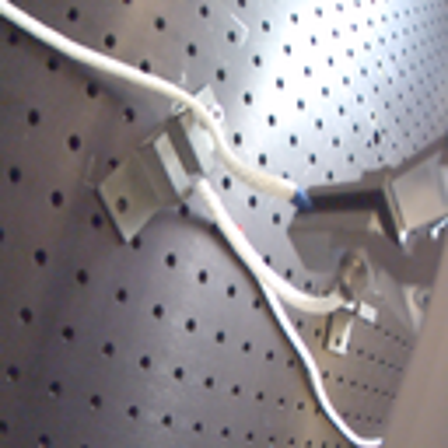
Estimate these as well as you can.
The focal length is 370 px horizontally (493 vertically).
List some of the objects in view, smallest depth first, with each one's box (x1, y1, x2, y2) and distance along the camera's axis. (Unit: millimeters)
metal bracket: [98, 88, 224, 242], 196 mm
white cable: [259, 284, 382, 448], 277 mm
metal bracket: [326, 301, 378, 357], 315 mm

